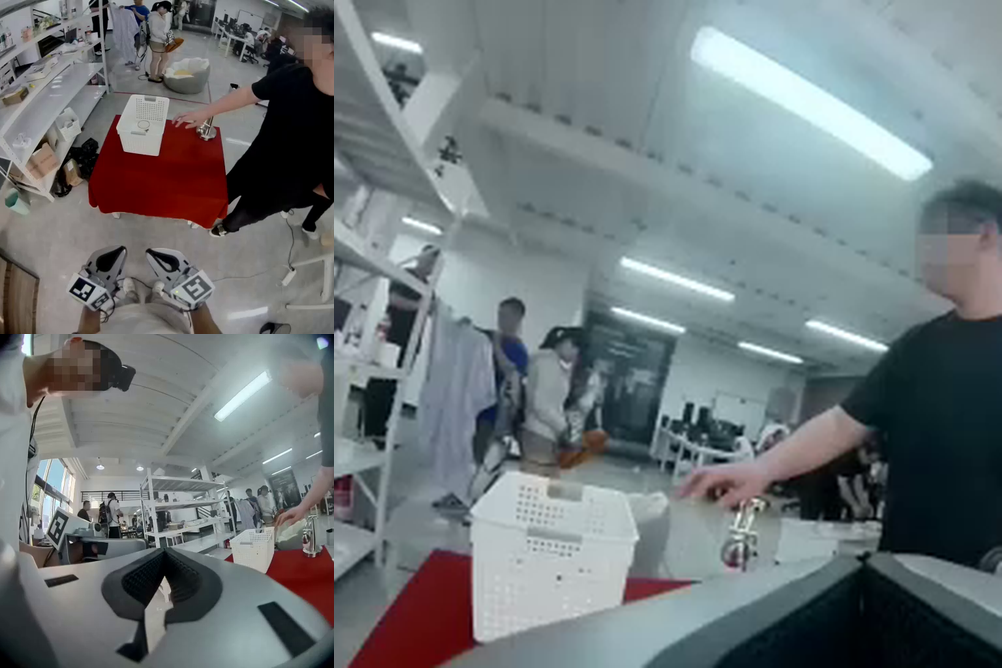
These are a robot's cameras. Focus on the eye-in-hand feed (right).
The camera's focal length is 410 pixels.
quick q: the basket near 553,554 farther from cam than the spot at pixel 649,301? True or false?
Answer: false
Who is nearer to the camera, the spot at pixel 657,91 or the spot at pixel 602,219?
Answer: the spot at pixel 657,91
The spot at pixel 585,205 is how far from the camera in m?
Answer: about 4.66 m
